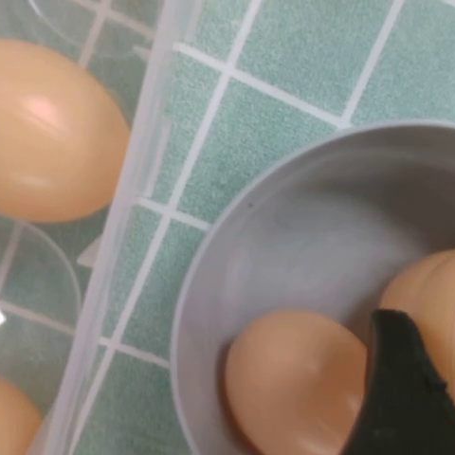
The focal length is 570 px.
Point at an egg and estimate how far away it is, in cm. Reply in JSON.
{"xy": [58, 127], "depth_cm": 14.0}
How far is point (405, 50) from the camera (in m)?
0.183
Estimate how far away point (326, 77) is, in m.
0.183
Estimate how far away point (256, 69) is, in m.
0.180
